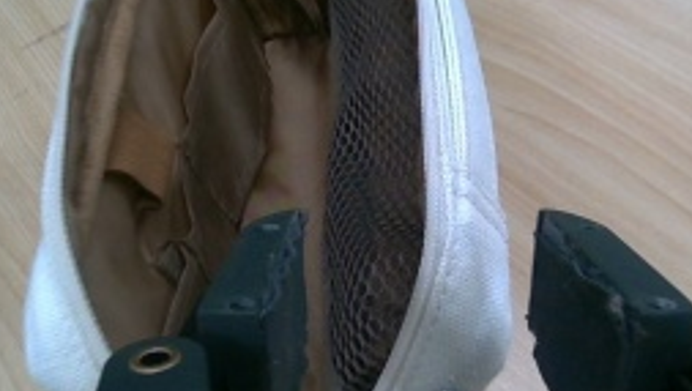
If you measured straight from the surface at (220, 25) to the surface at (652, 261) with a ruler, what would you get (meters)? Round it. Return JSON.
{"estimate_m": 0.19}

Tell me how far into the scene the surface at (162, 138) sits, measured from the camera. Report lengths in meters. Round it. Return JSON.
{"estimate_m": 0.18}

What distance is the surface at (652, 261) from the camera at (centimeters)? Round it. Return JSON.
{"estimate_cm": 22}

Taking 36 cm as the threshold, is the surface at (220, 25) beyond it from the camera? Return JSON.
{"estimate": false}

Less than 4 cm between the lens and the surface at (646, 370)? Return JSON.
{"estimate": false}

